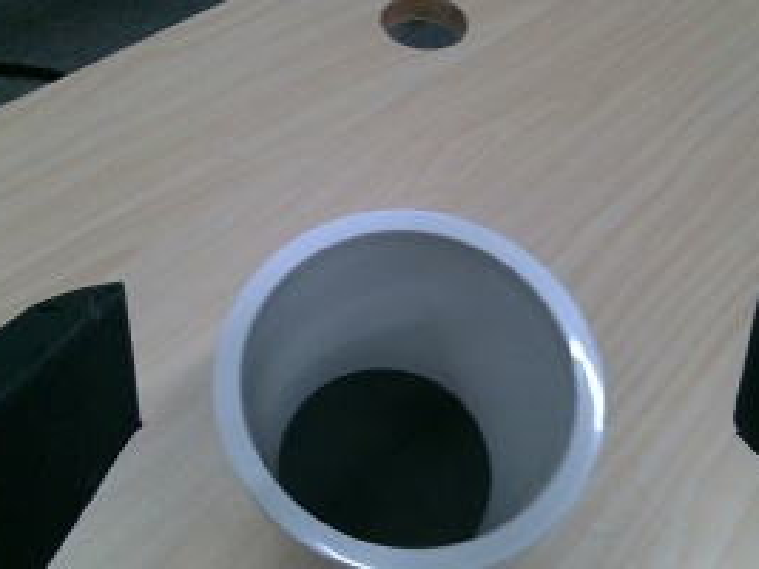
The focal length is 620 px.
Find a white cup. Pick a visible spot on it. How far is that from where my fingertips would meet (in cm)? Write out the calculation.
Where the fingertips would meet: at (433, 314), depth: about 11.4 cm
White cup: at (405, 291), depth: about 18.3 cm
Ahead = object depth - fingertip depth = 18.3 - 11.4 = 6.9 cm
Right of the fingertips: about -0.3 cm
Down from the fingertips: about -0.2 cm
Straight-line distance = sqrt(ahead^2 + right^2 + down^2) = sqrt(6.9^2 + (-0.3)^2 + (-0.2)^2) = 6.9 cm
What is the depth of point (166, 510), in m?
0.21
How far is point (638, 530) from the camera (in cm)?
21.2
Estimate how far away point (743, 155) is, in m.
0.31
